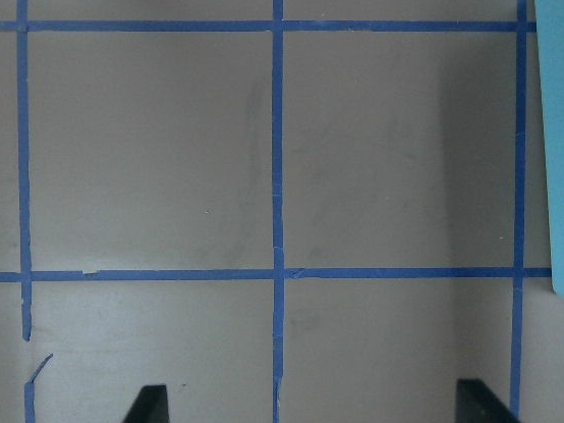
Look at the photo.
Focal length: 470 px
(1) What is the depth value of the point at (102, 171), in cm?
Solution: 45.5 cm
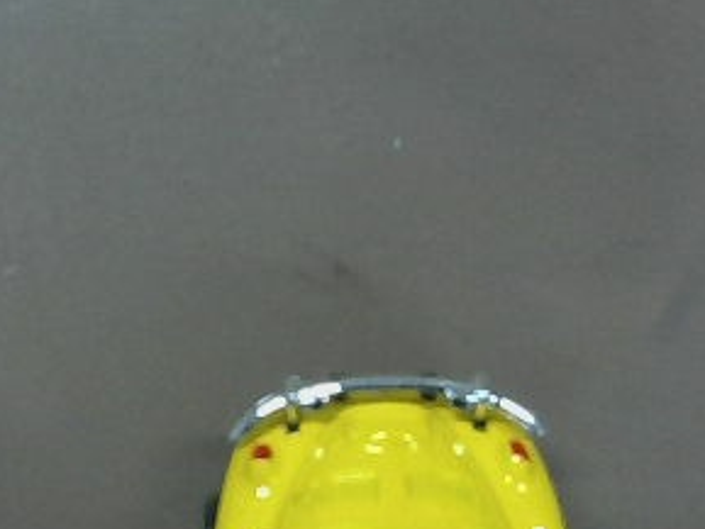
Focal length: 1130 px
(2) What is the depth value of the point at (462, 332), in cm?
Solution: 16.6 cm
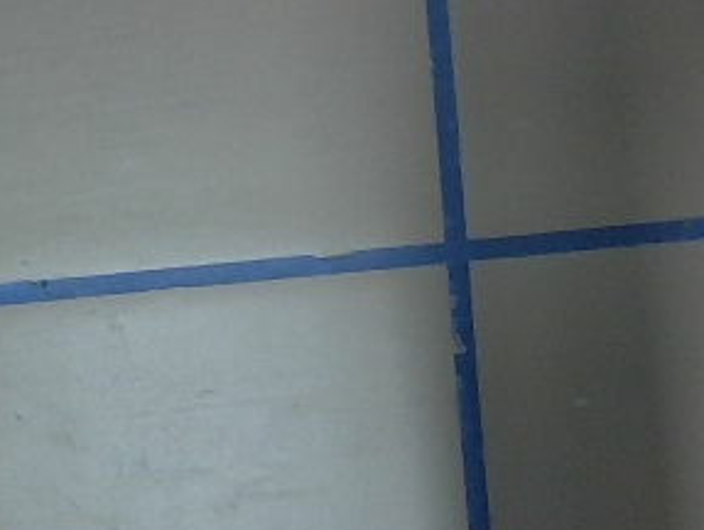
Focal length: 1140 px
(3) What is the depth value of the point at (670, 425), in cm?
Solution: 53.4 cm
